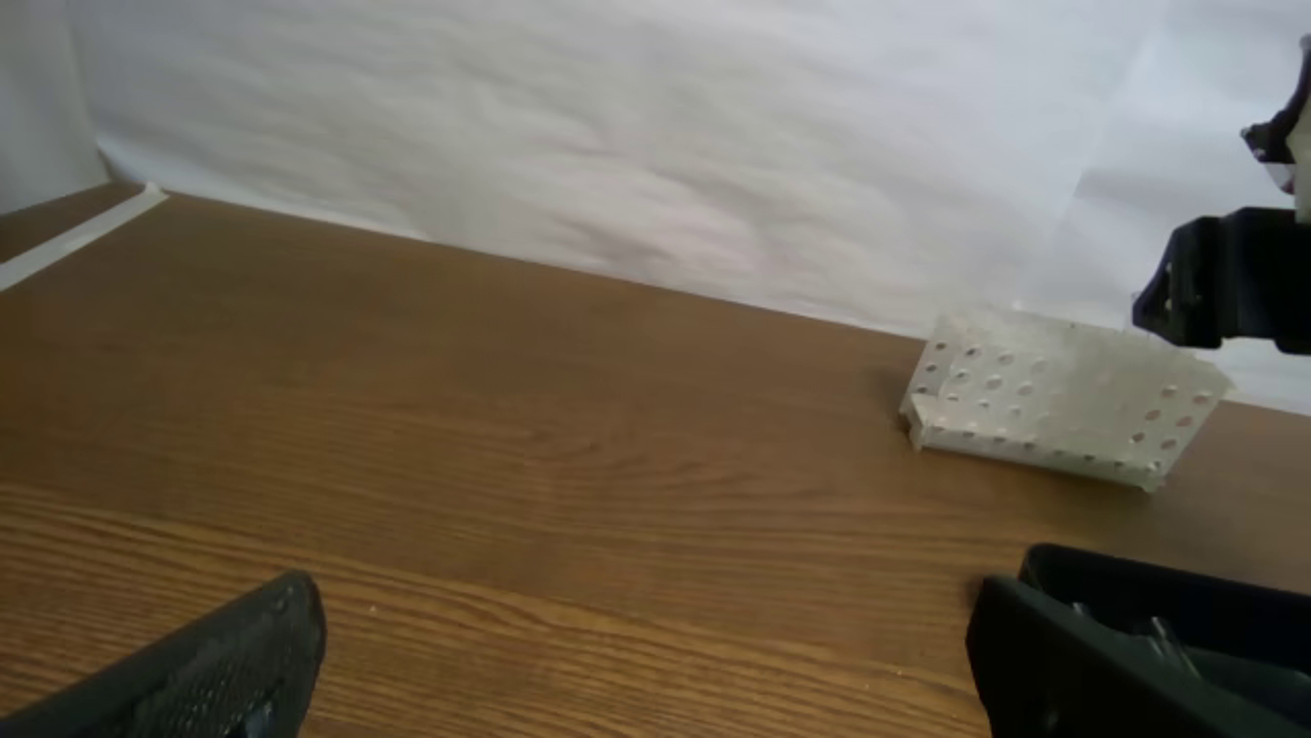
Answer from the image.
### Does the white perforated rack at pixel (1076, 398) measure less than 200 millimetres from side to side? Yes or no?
yes

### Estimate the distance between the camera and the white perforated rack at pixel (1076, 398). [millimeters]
approx. 450 millimetres

